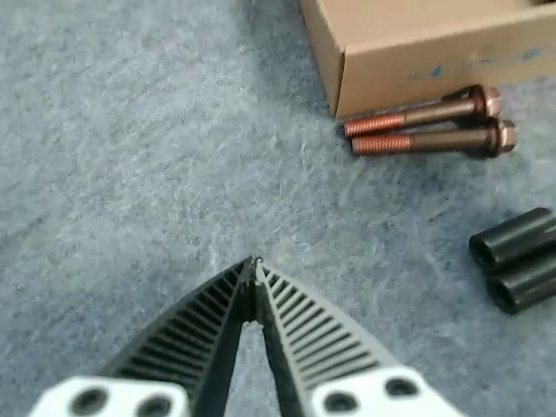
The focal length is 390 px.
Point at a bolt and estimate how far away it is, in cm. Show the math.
Position in the image: (481, 103)
Endpoints: (374, 116), (500, 100)
Apparent size = √((500 − 374)² + (116 − 100)²) = 127 px
Real size ≈ 5.8 cm
Depth = focal length × real size / apparent size = 390 × 5.8 / 127 = 17.8 cm
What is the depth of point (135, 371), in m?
0.081
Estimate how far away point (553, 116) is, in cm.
19.6
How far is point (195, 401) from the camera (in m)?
0.074
